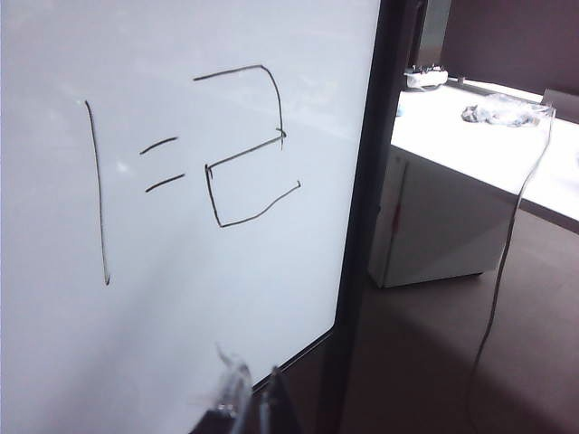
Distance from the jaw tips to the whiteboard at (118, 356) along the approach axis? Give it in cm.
About 16.4 cm.
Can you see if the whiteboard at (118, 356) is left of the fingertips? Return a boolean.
True
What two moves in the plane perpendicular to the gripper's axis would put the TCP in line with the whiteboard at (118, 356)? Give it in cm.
Left 13.3 cm; down 17.2 cm.
